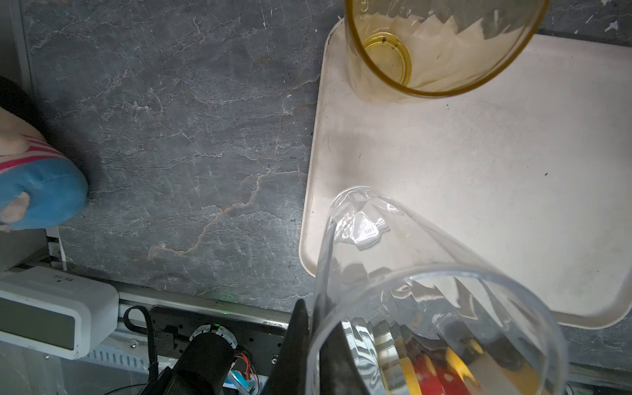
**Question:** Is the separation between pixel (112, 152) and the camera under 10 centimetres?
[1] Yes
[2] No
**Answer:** [2]

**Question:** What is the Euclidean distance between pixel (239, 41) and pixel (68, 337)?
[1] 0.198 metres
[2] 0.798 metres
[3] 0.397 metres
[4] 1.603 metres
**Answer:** [3]

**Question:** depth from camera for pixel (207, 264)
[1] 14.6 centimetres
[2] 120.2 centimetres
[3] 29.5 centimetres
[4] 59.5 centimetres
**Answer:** [3]

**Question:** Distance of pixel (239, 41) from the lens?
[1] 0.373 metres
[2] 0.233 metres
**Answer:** [2]

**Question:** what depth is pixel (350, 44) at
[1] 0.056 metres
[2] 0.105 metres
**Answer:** [2]

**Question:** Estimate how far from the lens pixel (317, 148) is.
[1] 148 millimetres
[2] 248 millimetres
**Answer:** [2]

